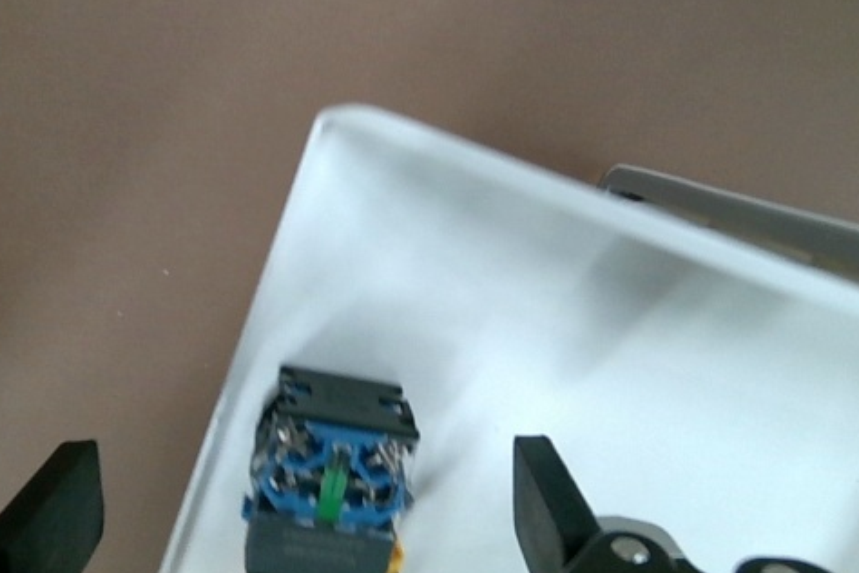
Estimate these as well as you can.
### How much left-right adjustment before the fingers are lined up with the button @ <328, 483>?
Right: 0.2 inches.

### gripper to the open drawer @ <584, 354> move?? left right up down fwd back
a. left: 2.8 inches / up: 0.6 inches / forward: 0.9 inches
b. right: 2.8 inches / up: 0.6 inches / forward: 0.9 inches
b

